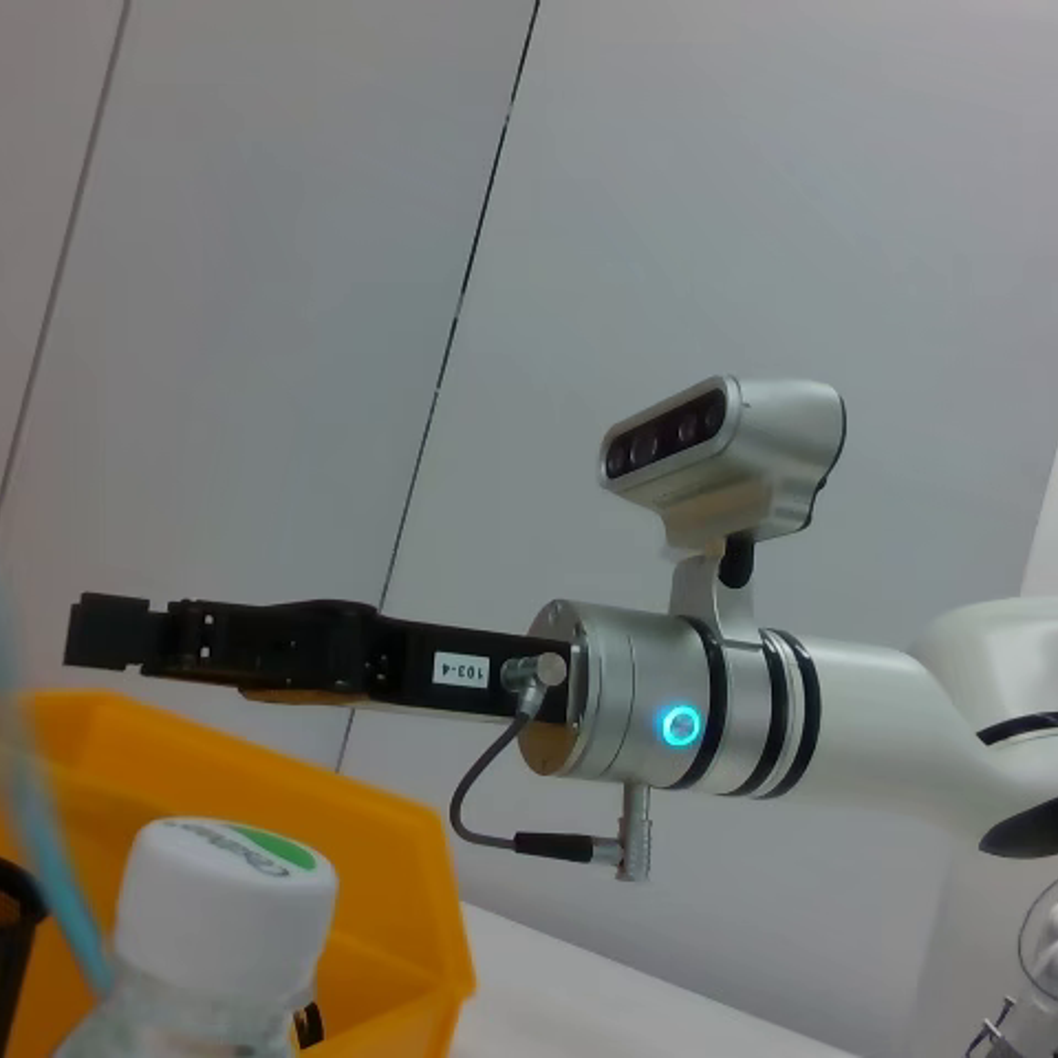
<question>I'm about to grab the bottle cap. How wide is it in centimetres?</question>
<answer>Approximately 3.1 cm.</answer>
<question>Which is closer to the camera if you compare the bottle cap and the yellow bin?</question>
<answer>The bottle cap.</answer>
